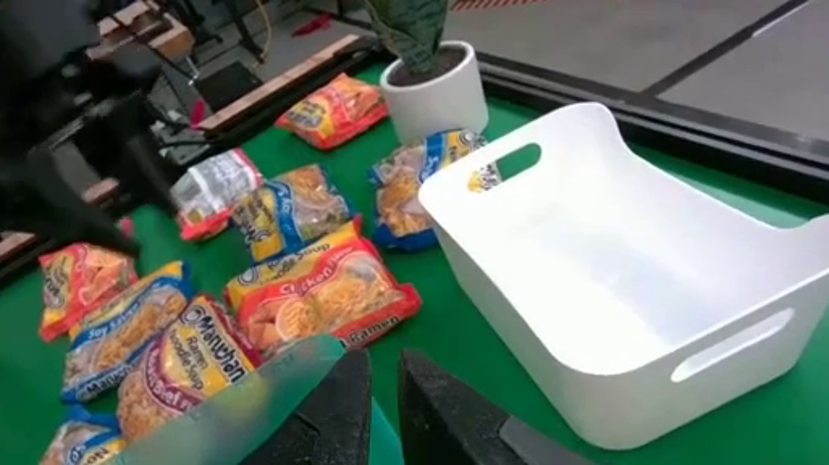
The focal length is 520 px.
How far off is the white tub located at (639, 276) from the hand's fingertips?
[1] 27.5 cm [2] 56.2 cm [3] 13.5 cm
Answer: [1]
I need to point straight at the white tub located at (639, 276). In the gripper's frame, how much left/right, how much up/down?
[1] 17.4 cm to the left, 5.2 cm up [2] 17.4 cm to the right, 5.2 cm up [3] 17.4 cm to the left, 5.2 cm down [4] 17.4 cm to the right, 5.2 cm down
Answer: [4]
